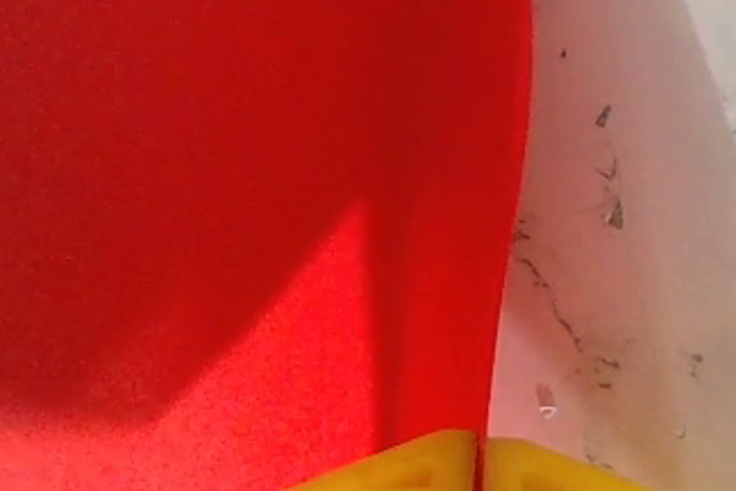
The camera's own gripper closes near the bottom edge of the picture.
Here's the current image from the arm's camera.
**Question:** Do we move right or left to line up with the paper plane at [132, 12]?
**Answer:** left

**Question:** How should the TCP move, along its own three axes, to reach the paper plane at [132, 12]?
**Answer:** left 43 mm / up 40 mm / forward 35 mm

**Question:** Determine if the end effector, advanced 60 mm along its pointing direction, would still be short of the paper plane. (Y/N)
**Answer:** N

